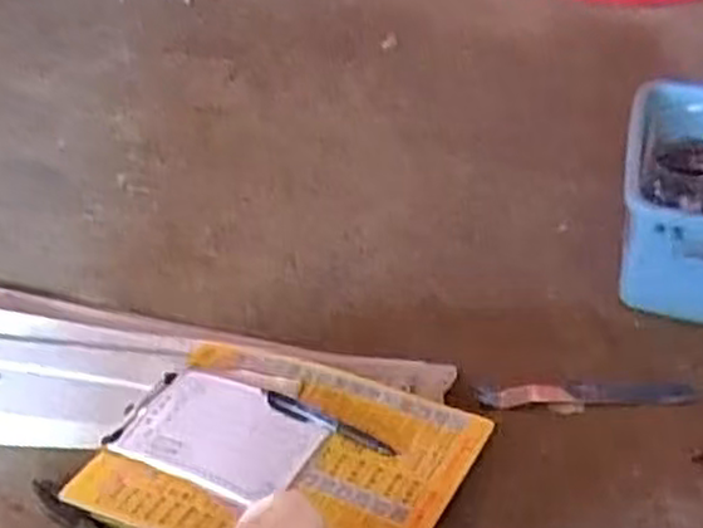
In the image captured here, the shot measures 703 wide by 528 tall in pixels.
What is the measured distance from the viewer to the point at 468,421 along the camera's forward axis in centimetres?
74.0

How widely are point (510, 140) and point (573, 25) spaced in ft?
0.959

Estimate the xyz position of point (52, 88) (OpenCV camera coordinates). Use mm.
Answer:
(-410, -240, 1240)

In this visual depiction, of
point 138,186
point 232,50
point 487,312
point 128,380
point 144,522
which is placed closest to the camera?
point 144,522

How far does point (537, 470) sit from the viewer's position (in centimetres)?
86.2

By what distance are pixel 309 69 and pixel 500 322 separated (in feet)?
1.639

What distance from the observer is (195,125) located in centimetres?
122.5

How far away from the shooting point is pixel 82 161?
1162 millimetres

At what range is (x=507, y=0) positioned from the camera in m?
1.414

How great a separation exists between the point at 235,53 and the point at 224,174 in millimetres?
248

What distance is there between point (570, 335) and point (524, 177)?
23.6 centimetres

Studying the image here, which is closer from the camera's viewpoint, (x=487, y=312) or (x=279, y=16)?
(x=487, y=312)

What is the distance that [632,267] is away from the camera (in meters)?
0.971

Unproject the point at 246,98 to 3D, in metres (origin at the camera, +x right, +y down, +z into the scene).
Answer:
(-0.144, -0.227, 1.253)

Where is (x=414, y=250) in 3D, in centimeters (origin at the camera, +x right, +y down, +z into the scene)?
(7.3, -1.5, 105.9)

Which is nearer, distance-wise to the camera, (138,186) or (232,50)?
(138,186)

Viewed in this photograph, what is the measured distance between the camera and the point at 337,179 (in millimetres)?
1155

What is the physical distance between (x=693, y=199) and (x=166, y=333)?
542 mm

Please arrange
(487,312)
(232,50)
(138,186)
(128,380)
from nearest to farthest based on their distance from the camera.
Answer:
(128,380) < (487,312) < (138,186) < (232,50)

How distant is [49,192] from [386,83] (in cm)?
49.6

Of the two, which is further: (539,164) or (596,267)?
(539,164)

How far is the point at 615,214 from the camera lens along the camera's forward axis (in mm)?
1117

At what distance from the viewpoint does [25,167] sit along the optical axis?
3.746ft
